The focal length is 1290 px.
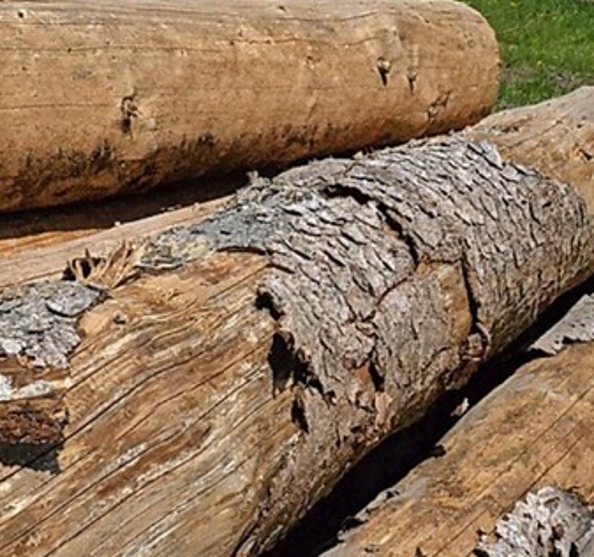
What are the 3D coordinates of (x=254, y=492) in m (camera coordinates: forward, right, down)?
(2.59, -0.09, 0.43)

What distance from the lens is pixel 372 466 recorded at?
3661 millimetres

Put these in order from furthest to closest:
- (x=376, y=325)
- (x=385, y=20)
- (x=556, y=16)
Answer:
(x=556, y=16) > (x=385, y=20) > (x=376, y=325)

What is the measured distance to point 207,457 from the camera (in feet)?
8.06

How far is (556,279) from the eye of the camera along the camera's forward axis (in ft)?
12.9

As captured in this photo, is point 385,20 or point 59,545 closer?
point 59,545

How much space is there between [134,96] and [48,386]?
1385mm

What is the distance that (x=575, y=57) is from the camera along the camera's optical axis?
31.6 ft

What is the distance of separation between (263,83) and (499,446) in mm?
1282

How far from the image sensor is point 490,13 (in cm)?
1244

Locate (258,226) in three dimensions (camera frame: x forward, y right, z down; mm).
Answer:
(2908, -88, -117)

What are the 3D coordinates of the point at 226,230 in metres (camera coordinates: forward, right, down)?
(2.88, -0.16, -0.11)

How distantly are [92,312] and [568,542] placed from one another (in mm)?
1374

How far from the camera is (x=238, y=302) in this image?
8.72ft

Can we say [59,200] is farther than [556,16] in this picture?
No

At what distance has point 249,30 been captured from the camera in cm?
382

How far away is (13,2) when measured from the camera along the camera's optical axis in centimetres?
320

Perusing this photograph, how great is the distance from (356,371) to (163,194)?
3.85 ft

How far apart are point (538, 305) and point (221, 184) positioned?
103 centimetres

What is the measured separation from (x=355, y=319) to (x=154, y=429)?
2.19ft

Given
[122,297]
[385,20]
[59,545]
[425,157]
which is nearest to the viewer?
[59,545]

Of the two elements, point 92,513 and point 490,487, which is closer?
point 92,513

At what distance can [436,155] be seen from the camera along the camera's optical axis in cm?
363
